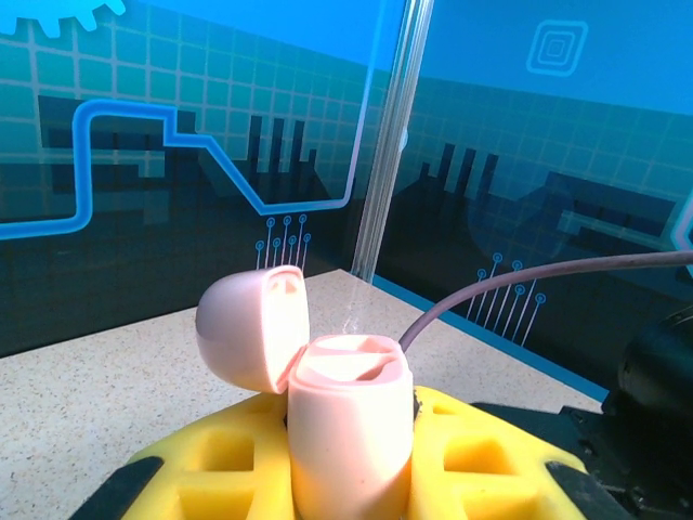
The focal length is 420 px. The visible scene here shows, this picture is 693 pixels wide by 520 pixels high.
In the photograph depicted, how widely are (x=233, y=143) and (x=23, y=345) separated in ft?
1.206

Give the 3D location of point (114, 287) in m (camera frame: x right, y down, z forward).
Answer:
(-0.307, 0.037, 0.554)

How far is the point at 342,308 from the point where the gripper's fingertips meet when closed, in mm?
657

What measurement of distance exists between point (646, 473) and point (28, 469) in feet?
1.474

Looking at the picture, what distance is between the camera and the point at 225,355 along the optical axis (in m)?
0.072

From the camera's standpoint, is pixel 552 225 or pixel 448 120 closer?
pixel 552 225

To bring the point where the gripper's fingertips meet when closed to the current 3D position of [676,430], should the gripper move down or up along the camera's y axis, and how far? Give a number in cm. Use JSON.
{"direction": "down", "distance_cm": 3.1}

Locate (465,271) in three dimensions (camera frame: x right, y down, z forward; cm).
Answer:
(22.5, 2.3, 80.1)

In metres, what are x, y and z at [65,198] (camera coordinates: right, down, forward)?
(-0.321, -0.069, 0.477)

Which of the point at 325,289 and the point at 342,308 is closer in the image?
the point at 342,308

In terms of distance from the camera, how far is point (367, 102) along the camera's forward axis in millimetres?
785

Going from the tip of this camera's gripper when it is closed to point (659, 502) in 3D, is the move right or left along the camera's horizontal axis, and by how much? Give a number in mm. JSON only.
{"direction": "right", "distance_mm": 109}

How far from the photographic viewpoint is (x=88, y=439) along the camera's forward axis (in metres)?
0.399

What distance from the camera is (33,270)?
0.476 metres

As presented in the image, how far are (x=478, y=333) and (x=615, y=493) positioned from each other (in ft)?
2.130

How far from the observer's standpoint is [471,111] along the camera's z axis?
74.3 cm

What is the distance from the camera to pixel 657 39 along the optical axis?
561mm

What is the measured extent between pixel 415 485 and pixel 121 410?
469 mm

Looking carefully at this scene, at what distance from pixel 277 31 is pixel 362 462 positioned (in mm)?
652

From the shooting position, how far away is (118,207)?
0.524 m

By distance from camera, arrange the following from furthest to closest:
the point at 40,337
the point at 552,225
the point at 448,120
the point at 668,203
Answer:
1. the point at 448,120
2. the point at 552,225
3. the point at 668,203
4. the point at 40,337

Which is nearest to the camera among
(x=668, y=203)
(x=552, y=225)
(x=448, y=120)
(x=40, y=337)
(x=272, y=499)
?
(x=272, y=499)

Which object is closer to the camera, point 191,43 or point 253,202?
point 191,43

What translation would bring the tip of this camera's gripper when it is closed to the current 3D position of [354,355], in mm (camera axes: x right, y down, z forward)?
(0, -18, -20)

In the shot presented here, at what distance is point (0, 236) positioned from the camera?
0.443m

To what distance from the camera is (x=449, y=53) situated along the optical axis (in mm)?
752

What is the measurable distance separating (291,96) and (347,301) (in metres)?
0.361
